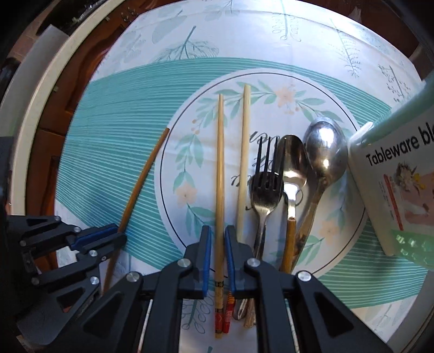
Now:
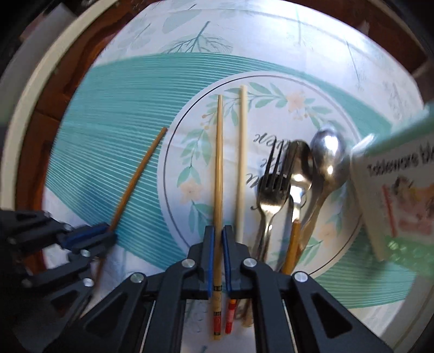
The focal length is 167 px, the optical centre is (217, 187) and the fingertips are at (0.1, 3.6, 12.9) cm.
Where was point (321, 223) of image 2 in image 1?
[321, 220]
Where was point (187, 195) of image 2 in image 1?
[182, 199]
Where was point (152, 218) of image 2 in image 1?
[153, 223]
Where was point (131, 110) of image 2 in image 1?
[129, 122]
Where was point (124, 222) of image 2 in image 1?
[128, 229]
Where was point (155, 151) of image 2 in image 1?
[154, 159]
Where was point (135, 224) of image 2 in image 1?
[138, 230]
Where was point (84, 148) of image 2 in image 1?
[88, 161]
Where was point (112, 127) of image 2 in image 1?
[112, 139]
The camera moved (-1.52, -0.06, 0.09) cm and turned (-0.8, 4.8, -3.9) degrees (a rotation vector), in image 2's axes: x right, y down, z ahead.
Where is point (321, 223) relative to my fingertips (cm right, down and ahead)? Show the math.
Match in image 1: (321, 220)
Lens distortion: too large to triangulate
Estimated depth ≈ 11.0 cm
Right of the camera ≈ 8.2 cm
Down from the camera ≈ 2.8 cm
From the fingertips = (right, down, depth) - fingertips = (8.2, 2.8, 11.0) - (0.1, 3.6, 12.9) = (8.1, -0.8, -1.9) cm
Would the fingertips close on that exact spot? no
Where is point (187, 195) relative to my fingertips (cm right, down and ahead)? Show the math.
Match in image 1: (182, 199)
Lens distortion: small
Without the rotation = (182, 199) rotated by (0.8, -4.8, 3.9) degrees = (166, 194)
Shift in x = 166 - 187 = -21 px
Pixels from centre = 166 - 217 = -51 px
Depth = (focal length * move right - pixels from centre * move ahead) / shift = (167 * (-1.52) - (-51) * 0.09) / (-21) = (-253.84 - (-4.59)) / (-21) = -249.25 / (-21) = 11.9 cm
Right of the camera = (x - centre x) * depth / focal length = (187 - 217) * 11.9 / 167 = -2.1 cm
Down from the camera = (y - centre y) * depth / focal length = (195 - 187) * 11.9 / 167 = 0.6 cm
From the fingertips = (right, down, depth) - fingertips = (-2.1, 0.6, 11.9) - (0.1, 3.6, 12.9) = (-2.2, -3.0, -1.0) cm
Would the fingertips close on that exact spot? no
